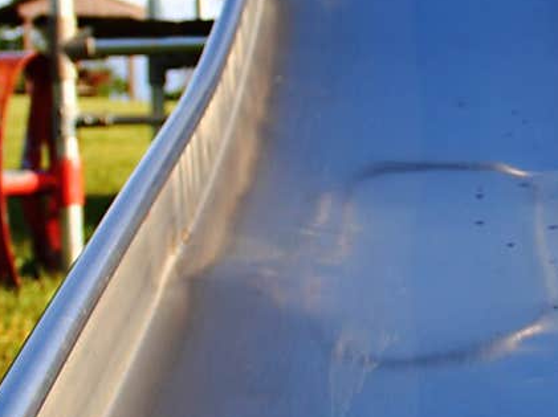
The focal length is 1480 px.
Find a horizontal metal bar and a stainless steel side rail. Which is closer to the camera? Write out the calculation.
Horizontal metal bar: at (131, 45), depth ≈ 366.3 cm
Stainless steel side rail: at (81, 326), depth ≈ 185.7 cm
Comparison: 185.7 < 366.3
Closer to the camera: stainless steel side rail
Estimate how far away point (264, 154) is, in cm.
259.4
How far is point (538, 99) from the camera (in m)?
2.70
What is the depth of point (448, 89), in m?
2.74
